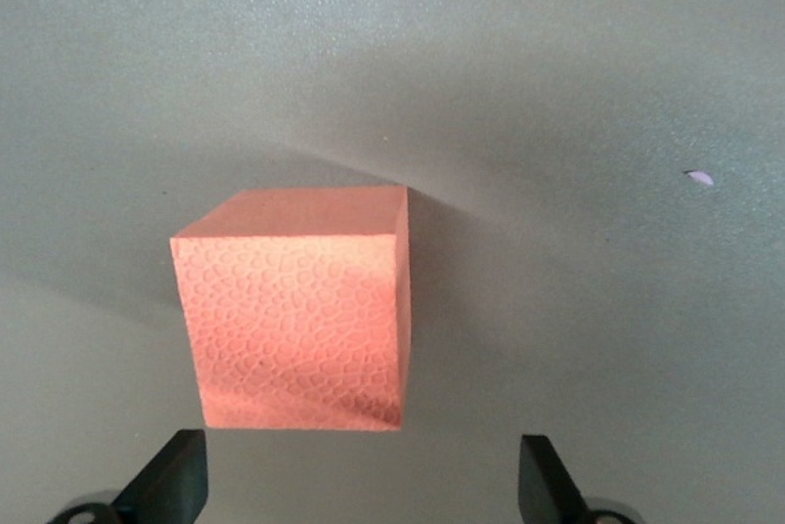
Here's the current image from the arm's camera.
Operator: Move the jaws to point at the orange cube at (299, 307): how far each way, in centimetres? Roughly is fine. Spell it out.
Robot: Two centimetres to the left, five centimetres up
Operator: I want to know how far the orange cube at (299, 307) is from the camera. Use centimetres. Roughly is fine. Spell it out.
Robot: Fourteen centimetres
